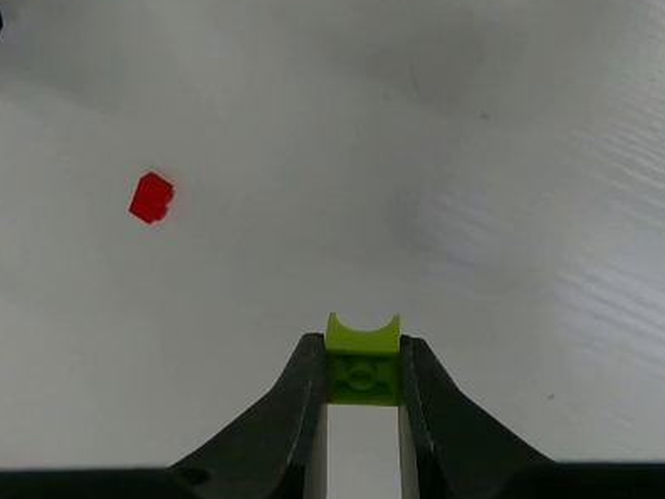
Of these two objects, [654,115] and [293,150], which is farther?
[293,150]

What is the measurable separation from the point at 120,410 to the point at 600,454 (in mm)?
210

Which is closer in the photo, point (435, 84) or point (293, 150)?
point (435, 84)

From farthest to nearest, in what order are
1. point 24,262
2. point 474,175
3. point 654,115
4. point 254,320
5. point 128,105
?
point 24,262 > point 254,320 > point 128,105 > point 474,175 > point 654,115

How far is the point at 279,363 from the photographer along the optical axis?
10.51 inches

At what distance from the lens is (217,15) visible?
213mm

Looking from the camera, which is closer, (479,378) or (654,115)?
(654,115)

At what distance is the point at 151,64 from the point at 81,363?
14.8cm

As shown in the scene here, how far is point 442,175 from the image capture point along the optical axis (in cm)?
21.0

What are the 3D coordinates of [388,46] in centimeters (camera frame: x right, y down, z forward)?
(1.7, -6.1, 19.8)

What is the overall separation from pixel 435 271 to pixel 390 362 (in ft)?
0.315

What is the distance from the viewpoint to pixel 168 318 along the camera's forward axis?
0.276 m

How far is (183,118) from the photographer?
23.3 cm

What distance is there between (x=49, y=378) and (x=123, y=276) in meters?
0.082

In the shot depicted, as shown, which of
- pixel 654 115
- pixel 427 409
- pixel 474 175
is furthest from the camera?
pixel 474 175

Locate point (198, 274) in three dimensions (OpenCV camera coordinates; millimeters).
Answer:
(-51, 10, 261)

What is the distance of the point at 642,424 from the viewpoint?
0.735 feet

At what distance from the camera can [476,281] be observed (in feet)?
0.729

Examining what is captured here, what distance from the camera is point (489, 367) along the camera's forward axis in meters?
0.235

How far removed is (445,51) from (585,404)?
0.131 metres

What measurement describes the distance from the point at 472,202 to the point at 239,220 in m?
0.086

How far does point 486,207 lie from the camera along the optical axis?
21.0 centimetres

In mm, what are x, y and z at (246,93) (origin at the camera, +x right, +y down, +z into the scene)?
(-28, -52, 221)
